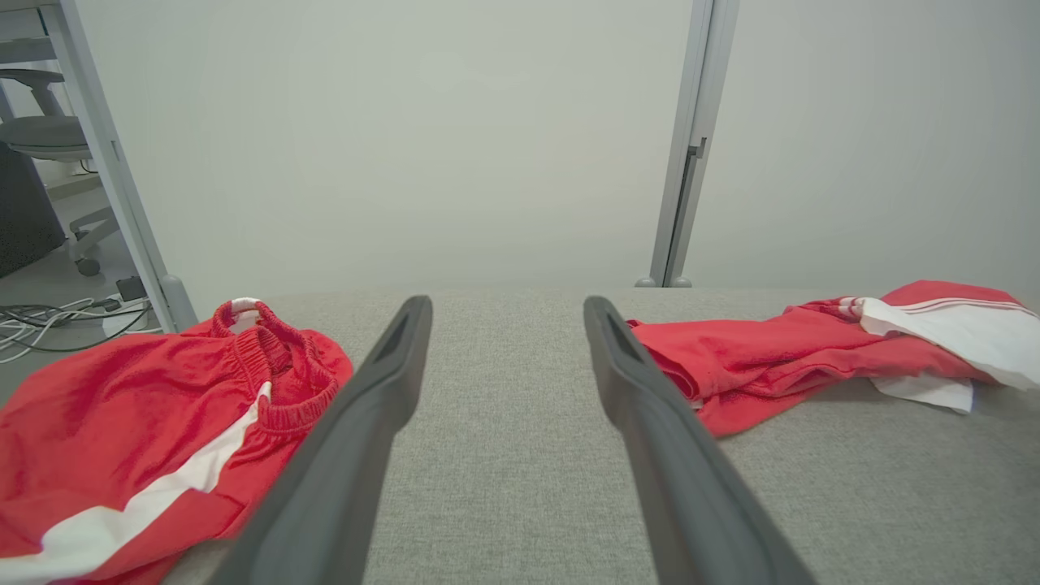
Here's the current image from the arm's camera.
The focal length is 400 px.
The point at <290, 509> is 17 cm above the table.
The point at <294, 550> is 16 cm above the table.
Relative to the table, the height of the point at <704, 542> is 16 cm.
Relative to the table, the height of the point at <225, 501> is 2 cm.
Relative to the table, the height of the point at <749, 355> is 4 cm.
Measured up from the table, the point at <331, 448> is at 17 cm.
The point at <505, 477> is 0 cm above the table.
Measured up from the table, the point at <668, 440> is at 16 cm.
